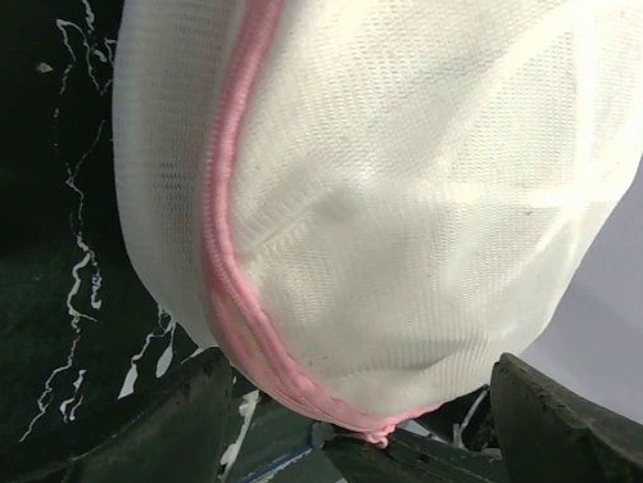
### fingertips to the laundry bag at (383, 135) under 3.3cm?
no

